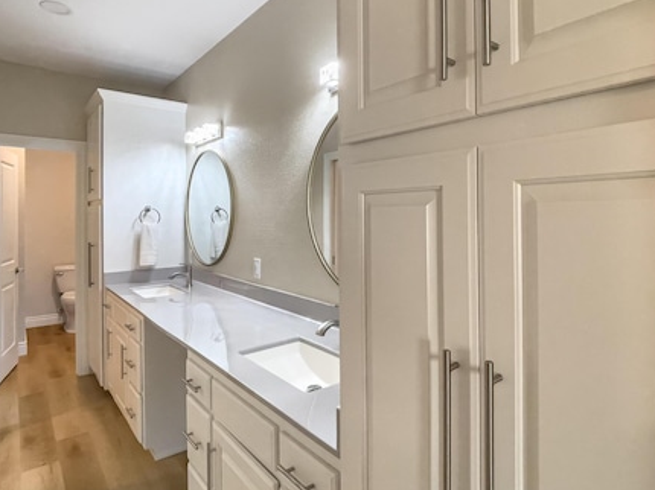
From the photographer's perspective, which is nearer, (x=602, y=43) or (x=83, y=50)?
(x=602, y=43)

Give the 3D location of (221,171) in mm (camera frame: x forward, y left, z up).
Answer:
(2964, 753, 542)

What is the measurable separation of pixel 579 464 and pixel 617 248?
0.29 metres

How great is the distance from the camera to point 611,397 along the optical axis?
1.70 ft

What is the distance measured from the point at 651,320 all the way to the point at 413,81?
50 centimetres

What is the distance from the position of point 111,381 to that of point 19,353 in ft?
6.01

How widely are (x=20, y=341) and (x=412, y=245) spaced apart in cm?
503

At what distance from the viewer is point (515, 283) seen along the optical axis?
1.97ft

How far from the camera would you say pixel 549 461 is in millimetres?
587

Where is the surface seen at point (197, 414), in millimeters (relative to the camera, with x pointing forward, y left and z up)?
(1692, 503, -652)

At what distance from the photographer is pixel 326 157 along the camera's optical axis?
6.46 feet

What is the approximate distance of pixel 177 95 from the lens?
371cm

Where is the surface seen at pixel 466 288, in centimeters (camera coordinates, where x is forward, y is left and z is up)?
(66, -22, -7)

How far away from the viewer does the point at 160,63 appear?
133 inches

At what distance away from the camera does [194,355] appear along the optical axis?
169 centimetres

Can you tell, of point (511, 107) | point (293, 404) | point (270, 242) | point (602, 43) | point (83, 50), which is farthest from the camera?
point (83, 50)

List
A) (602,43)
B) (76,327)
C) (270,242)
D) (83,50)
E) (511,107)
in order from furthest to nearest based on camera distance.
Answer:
1. (76,327)
2. (83,50)
3. (270,242)
4. (511,107)
5. (602,43)

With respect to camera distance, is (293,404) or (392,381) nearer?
(392,381)

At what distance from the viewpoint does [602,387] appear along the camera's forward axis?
52 centimetres

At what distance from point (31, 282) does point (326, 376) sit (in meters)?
5.20

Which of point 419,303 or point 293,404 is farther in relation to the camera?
point 293,404

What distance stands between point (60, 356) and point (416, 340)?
464 centimetres

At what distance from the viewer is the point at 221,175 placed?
9.75 ft
